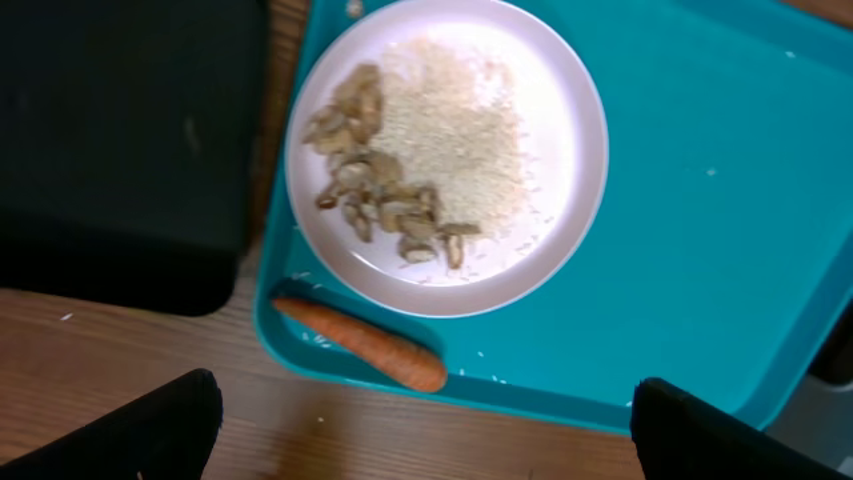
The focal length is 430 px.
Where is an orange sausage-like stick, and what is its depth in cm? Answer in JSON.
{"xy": [404, 360], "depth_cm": 28.4}
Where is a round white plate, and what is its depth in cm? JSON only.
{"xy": [513, 260], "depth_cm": 29.1}
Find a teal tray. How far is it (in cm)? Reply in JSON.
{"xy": [697, 295], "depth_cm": 32.0}
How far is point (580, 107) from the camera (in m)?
0.254
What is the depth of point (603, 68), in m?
0.261
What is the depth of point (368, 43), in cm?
23.7
